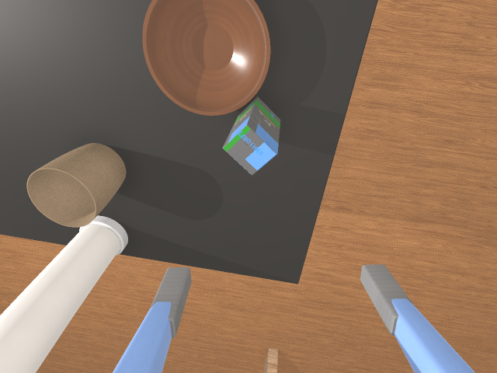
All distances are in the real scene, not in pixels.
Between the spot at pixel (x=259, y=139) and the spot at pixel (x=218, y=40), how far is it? 6.3 inches
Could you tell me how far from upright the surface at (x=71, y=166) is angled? 1 degree
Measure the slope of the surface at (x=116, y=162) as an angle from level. 83 degrees
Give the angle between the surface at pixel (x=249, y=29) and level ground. 36 degrees
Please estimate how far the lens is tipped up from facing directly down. 32 degrees
